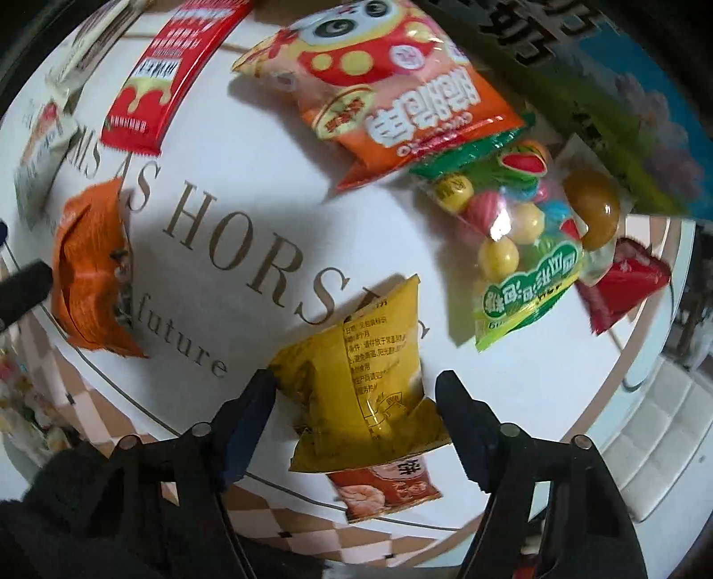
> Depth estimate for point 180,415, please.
Approximately 15.4 cm.
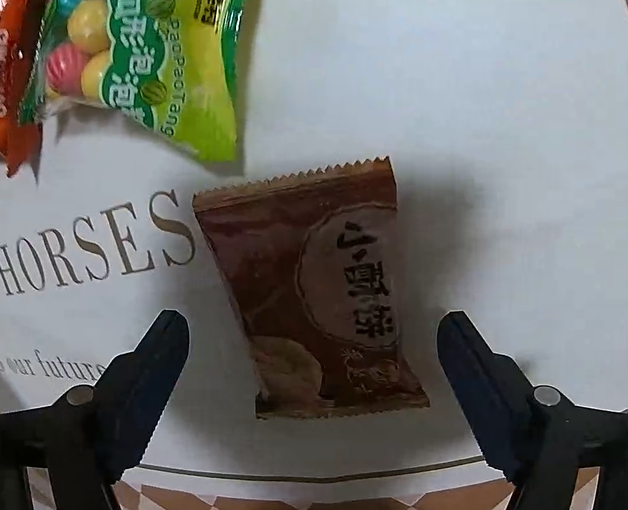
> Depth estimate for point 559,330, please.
Approximately 11.0 cm.
